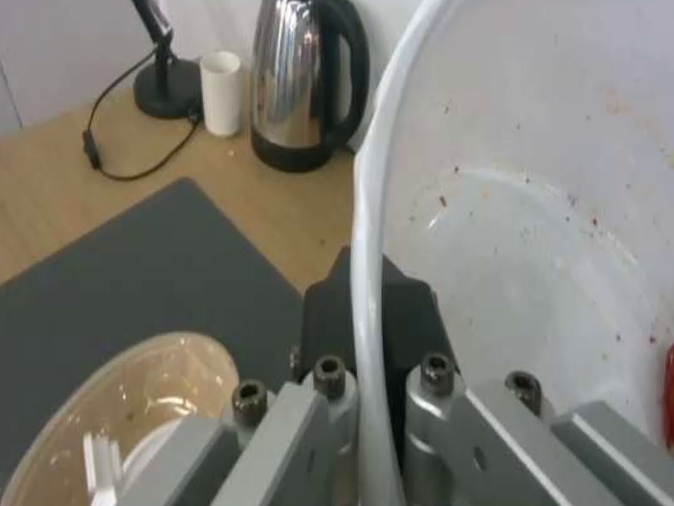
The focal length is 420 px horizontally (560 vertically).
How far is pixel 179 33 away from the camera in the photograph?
1116mm

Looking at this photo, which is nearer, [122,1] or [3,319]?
[3,319]

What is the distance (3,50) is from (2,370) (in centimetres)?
84.3

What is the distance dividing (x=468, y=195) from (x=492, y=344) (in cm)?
5.1

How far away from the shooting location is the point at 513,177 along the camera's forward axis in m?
0.199

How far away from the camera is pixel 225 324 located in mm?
534

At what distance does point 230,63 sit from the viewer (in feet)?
2.383

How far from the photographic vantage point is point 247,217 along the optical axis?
65.1 cm

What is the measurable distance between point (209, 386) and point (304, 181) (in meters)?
0.364

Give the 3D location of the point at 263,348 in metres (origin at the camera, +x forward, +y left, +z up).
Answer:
(0.521, 0.092, -0.090)

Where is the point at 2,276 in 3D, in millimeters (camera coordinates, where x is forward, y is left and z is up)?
(528, 436, -23)

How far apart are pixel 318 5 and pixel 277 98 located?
0.412 ft

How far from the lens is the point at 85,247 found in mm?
572

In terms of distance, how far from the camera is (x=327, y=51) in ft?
2.096

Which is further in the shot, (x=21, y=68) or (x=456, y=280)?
(x=21, y=68)

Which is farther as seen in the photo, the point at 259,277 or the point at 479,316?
the point at 259,277

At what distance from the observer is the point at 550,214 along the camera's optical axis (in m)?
0.202

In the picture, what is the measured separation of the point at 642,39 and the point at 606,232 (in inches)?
2.67

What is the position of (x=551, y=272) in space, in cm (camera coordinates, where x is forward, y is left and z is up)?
(19.7, -10.1, -0.7)

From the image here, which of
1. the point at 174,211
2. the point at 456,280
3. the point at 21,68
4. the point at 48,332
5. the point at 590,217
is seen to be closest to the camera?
the point at 456,280

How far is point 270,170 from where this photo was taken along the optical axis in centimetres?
72.6

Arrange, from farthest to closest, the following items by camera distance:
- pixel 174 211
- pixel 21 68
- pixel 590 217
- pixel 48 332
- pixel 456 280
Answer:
pixel 21 68 → pixel 174 211 → pixel 48 332 → pixel 590 217 → pixel 456 280

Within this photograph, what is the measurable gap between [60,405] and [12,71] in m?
0.913
